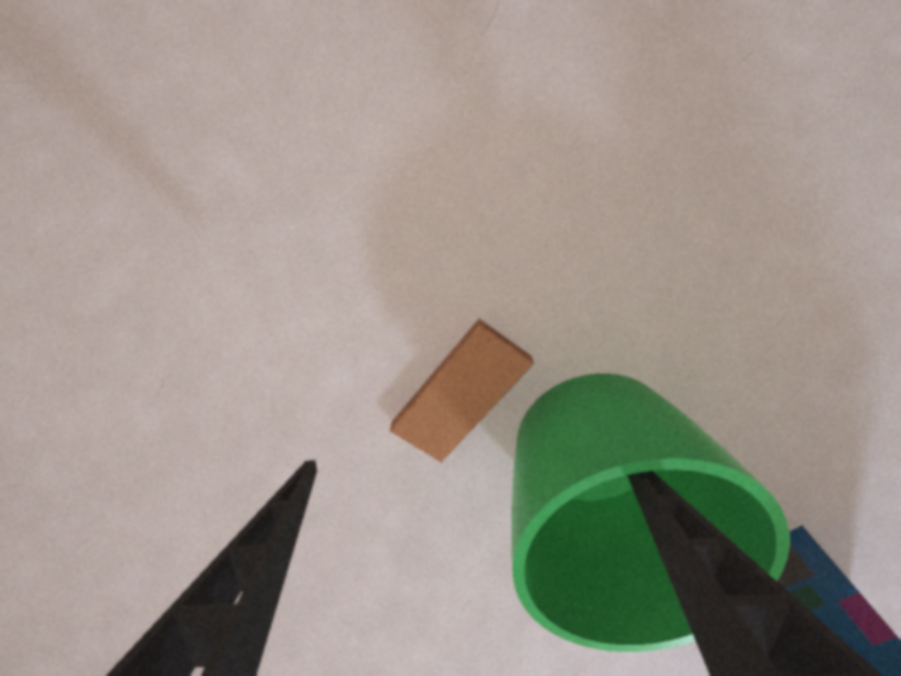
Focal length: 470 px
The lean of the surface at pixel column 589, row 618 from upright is 4°.
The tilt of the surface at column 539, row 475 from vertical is 6°.
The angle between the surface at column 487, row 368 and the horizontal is 0°.
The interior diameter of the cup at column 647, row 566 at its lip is 80 mm.
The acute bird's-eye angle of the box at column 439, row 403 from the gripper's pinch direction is 52°.
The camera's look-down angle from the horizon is 65°.
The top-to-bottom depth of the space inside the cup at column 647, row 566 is 62 mm.
